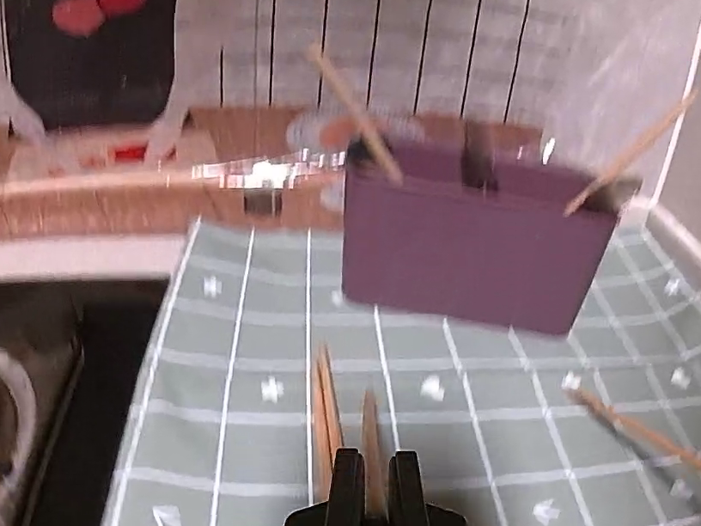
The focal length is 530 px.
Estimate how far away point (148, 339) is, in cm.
33.3
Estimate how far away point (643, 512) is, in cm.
26.3
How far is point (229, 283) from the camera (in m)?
0.388
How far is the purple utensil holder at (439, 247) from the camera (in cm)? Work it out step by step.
Actual size ≈ 17.8 cm
Opposite edges: (344, 213), (602, 256)
Apparent size = √((602 − 344)² + (256 − 213)²) = 262 px
Distance from the camera = focal length × actual size / apparent size = 530 × 17.8 / 262 = 36.0 cm
